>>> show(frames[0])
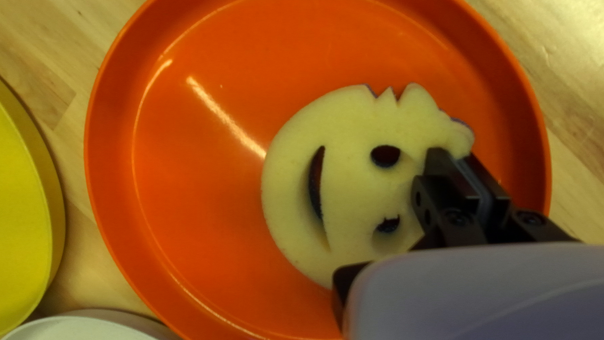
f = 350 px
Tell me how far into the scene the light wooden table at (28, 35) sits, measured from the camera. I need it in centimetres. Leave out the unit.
22.3
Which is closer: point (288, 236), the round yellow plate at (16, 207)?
point (288, 236)
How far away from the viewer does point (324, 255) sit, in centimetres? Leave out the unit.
17.9
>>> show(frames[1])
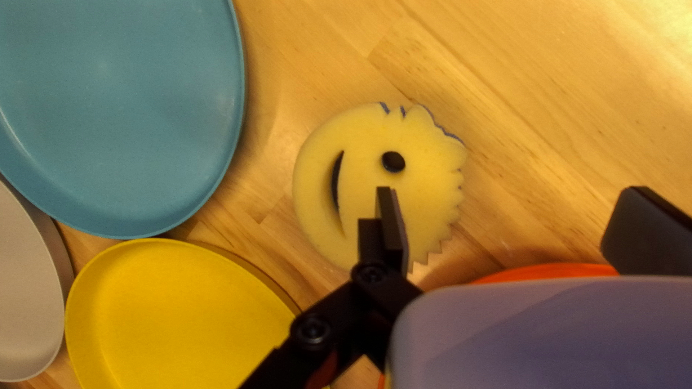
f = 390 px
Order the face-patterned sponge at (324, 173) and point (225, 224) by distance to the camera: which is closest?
face-patterned sponge at (324, 173)
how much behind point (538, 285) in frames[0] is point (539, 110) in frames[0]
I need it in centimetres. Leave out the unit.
8.4
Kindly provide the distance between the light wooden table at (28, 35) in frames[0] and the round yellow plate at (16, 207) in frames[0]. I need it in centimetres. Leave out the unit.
12.2
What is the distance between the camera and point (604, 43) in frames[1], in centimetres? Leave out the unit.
20.4
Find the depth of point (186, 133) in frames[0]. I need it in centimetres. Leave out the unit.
21.5
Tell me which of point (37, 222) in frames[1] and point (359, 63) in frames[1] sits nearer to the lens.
point (359, 63) in frames[1]
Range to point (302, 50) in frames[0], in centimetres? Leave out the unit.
18.8
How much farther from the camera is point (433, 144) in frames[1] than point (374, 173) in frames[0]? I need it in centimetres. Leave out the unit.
4.2
